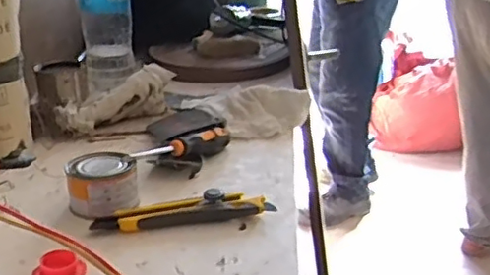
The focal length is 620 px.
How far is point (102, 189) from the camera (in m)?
0.60
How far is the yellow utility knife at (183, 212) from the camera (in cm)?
59.4
